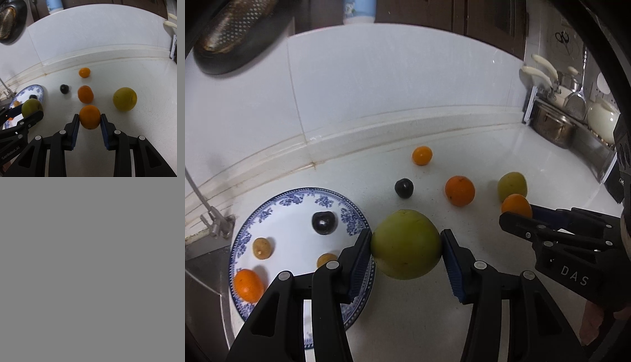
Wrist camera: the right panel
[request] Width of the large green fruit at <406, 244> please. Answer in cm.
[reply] I'd say 4.4 cm.
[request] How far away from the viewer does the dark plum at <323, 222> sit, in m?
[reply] 0.176 m.
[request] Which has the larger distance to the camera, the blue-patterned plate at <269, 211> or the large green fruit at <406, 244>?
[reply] My answer is the blue-patterned plate.
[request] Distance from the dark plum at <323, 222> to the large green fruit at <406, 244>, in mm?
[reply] The distance is about 125 mm.
